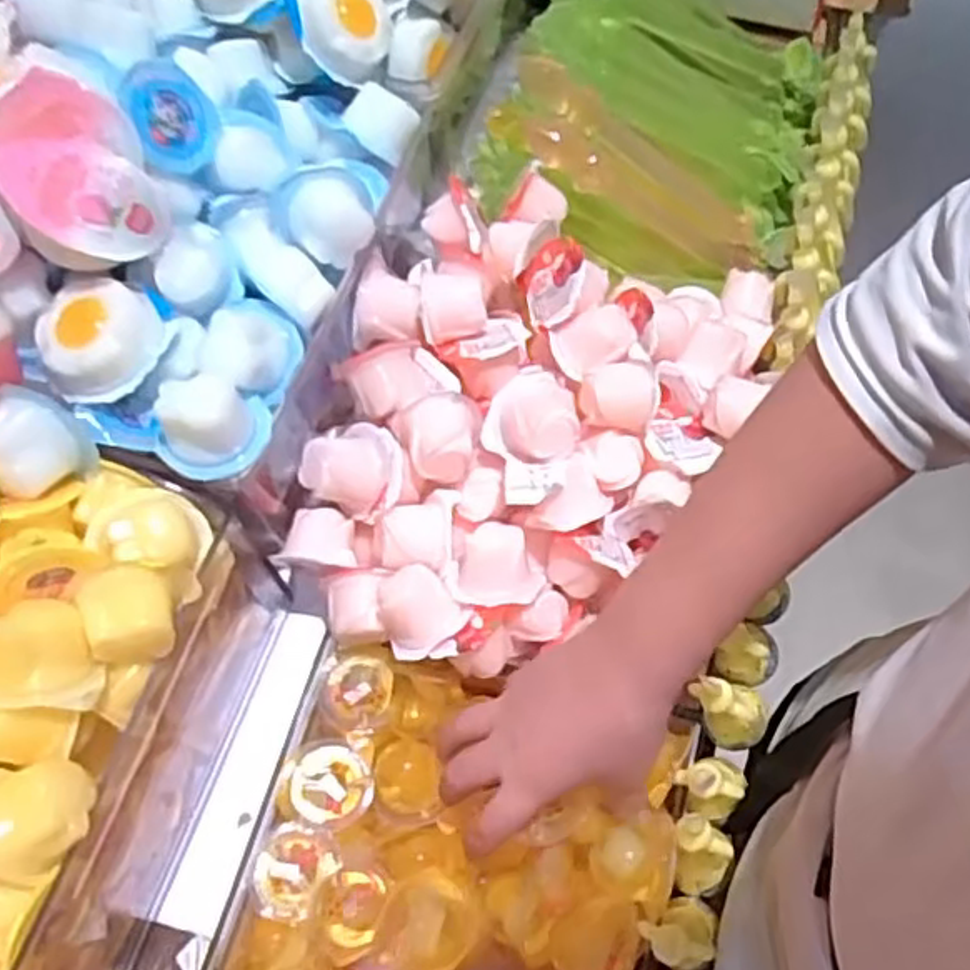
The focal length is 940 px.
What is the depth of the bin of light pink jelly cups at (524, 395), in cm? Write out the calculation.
Edge pixels: (547, 180), (344, 643)
Real size ≈ 33.4 cm
Size in pixels = √((547 − 344)² + (643 − 180)²) = 506 px
Depth = focal length × real size / size in pixels = 940 × 33.4 / 506 = 62.0 cm
